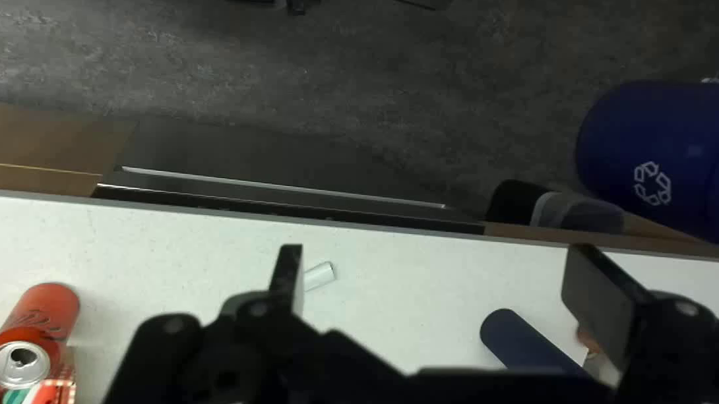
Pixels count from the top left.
Question: Is it the case that pixel column 154, row 273 lies farther from the camera than pixel column 533, row 163?
Answer: no

Question: Need the farther of pixel column 351, row 250 and pixel column 24, row 68 from the camera.
Answer: pixel column 24, row 68

Question: Is pixel column 687, row 191 less than 600 mm from the camera?
Answer: no

Question: Quick one: pixel column 206, row 315 or pixel column 657, row 259, which is farther out from the camera?
Answer: pixel column 657, row 259

Question: Report the point-to-point distance between pixel column 351, row 250 and pixel column 657, row 259. Use mm. Number only.
Answer: 535

